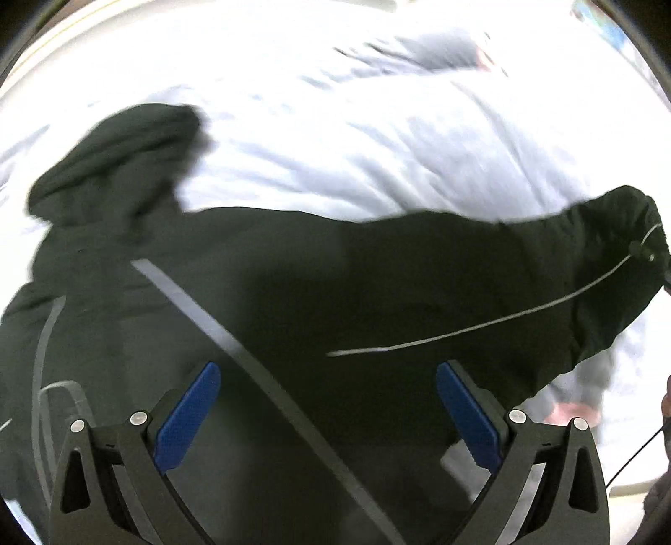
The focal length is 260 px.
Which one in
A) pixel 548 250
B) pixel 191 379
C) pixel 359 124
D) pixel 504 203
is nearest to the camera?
pixel 191 379

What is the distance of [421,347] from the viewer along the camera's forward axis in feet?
0.695

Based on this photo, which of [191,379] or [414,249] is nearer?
[191,379]

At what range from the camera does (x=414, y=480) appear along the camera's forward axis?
165 millimetres

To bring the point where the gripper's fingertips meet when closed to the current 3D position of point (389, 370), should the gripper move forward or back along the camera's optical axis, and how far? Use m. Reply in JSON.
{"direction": "forward", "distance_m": 0.070}

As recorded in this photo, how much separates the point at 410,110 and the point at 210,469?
50.1 centimetres

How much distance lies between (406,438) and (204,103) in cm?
52.1

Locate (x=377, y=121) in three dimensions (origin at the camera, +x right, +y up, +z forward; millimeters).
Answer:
(70, 246, 329)

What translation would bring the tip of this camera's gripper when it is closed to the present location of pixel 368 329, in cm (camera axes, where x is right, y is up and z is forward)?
(3.1, -0.1, 8.0)

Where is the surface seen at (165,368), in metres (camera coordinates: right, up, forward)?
(-0.134, -0.067, 0.172)

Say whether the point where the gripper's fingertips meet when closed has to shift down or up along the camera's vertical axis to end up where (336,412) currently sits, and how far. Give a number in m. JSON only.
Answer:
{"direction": "down", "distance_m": 0.062}

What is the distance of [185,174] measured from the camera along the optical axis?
0.841 ft

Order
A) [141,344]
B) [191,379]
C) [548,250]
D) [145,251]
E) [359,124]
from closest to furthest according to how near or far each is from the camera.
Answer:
[191,379]
[141,344]
[145,251]
[548,250]
[359,124]

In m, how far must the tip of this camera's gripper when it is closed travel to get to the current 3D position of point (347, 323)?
0.081

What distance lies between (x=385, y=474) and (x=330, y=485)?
45 millimetres

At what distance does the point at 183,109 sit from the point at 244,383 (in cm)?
29.1

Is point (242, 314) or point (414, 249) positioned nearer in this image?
point (242, 314)

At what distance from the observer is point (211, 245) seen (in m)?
0.219

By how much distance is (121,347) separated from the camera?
16.8 cm

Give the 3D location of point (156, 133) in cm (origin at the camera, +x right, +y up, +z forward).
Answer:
(-20.3, 17.9, 21.2)

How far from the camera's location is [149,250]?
0.203 meters

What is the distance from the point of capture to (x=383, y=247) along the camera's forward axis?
9.49 inches

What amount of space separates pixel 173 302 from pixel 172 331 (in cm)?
2.5

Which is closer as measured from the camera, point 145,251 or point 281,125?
point 145,251

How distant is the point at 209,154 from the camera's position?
0.913ft

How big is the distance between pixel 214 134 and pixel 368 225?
0.836ft

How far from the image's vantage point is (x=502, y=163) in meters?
0.272
